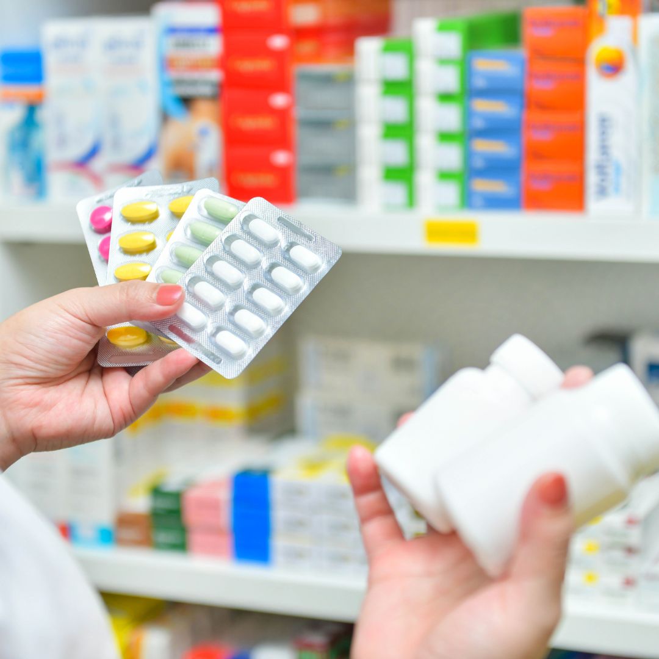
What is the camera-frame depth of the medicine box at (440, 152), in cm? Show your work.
Edges: (415, 152), (465, 152)
Physical span parallel to the image plane: about 3.2 cm
Span in the image = 465 - 415 = 50 px
Focal length: about 1990 px
Distance = focal length * physical span / span in the image = 1990 * 3.2 / 50 = 127.4 cm
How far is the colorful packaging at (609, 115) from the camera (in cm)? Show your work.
Edges: (613, 16), (612, 216)
Physical span parallel to the image plane: about 12.5 cm
Span in the image = sqrt((613 - 612)^2 + (216 - 16)^2) = 200 px
Distance = focal length * physical span / span in the image = 1990 * 12.5 / 200 = 124.4 cm
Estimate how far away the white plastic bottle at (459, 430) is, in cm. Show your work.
Edges: (547, 355), (406, 497)
Physical span parallel to the image plane: about 9.8 cm
Span in the image = sqrt((547 - 406)^2 + (497 - 355)^2) = 200 px
Distance = focal length * physical span / span in the image = 1990 * 9.8 / 200 = 97.5 cm
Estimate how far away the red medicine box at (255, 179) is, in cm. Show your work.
Edges: (223, 175), (295, 175)
Physical span parallel to the image plane: about 4.9 cm
Span in the image = 295 - 223 = 72 px
Distance = focal length * physical span / span in the image = 1990 * 4.9 / 72 = 135.4 cm
